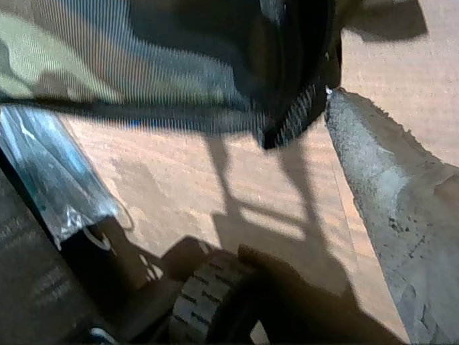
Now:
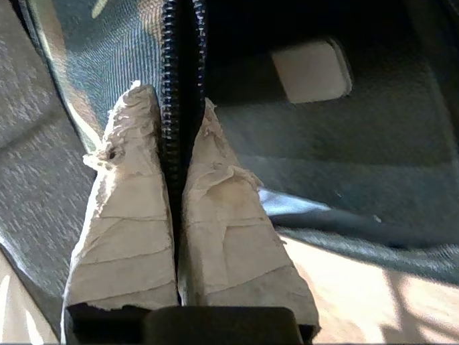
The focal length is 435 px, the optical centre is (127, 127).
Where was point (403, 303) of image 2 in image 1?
[227, 189]
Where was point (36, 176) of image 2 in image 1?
out of view
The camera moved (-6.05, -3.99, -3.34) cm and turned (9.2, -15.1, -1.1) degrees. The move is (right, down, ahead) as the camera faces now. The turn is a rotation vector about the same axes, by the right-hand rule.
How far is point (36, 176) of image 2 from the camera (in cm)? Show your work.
Match in image 1: out of view, so can't triangulate
Depth by eye ≈ 72.0 cm
